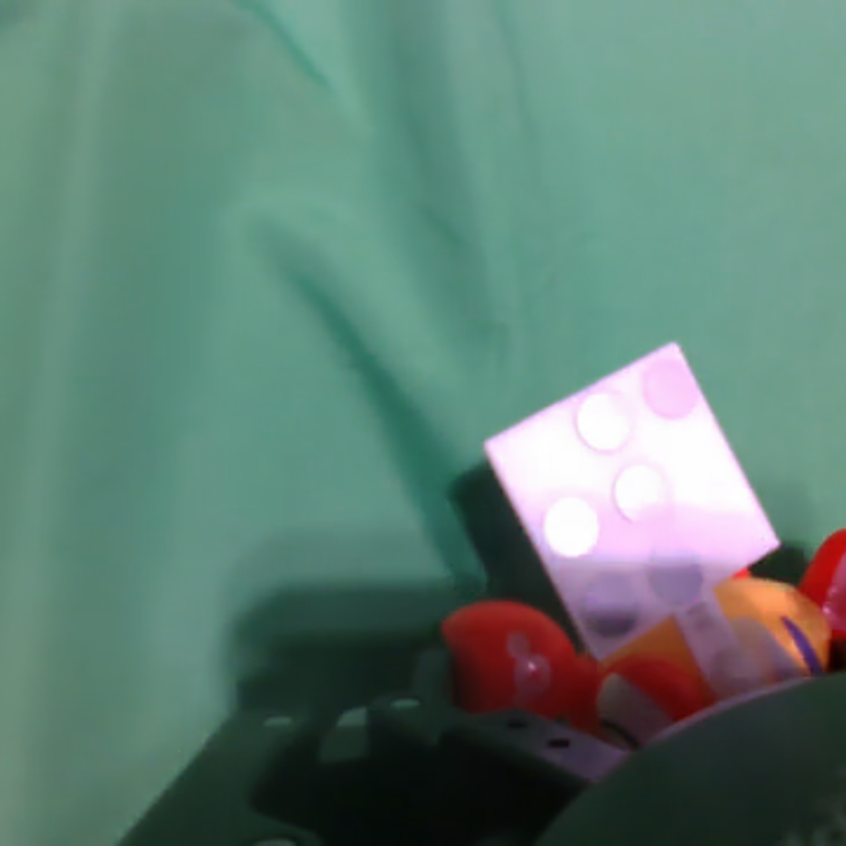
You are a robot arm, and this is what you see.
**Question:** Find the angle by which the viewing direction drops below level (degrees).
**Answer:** 85

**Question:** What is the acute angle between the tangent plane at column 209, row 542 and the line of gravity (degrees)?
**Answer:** 90

